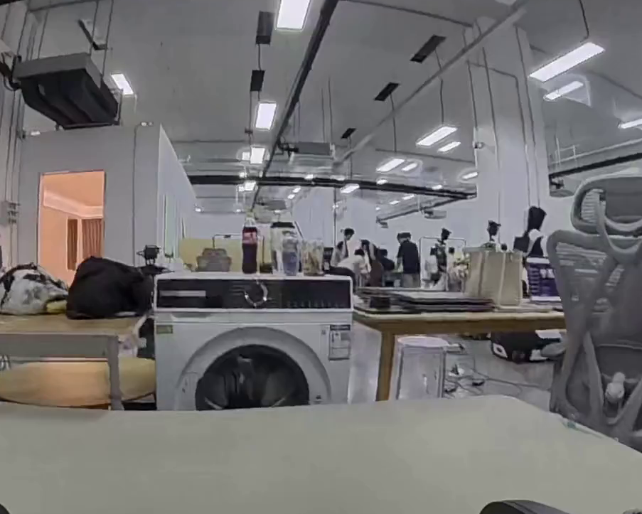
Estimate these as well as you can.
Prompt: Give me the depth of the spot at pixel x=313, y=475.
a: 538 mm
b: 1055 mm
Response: a: 538 mm

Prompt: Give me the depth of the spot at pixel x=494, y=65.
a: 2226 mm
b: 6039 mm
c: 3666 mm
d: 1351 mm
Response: b: 6039 mm

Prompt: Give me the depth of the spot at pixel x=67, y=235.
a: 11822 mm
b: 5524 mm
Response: b: 5524 mm

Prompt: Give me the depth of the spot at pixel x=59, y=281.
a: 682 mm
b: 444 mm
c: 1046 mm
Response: c: 1046 mm

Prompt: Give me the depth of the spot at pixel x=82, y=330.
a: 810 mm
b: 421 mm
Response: a: 810 mm

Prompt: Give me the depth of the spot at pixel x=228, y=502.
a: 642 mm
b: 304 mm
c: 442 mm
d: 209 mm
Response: c: 442 mm

